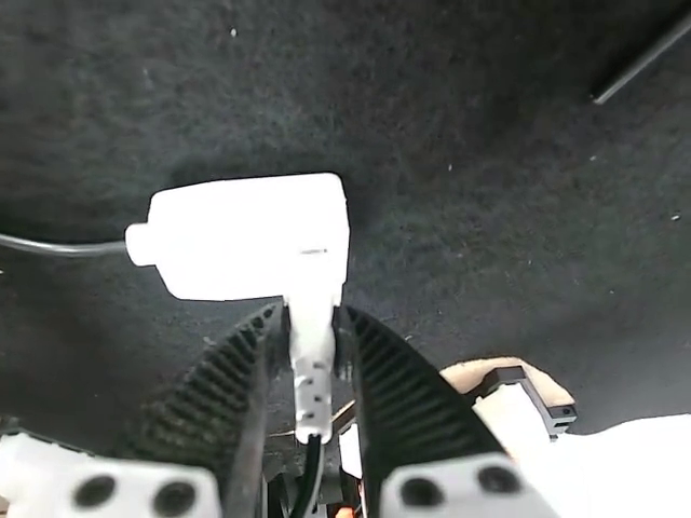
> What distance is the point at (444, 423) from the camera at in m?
0.089
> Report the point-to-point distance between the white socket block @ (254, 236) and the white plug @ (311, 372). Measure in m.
0.038
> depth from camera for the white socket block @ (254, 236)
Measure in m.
0.121
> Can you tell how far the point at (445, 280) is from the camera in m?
0.170
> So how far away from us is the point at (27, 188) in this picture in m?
0.124
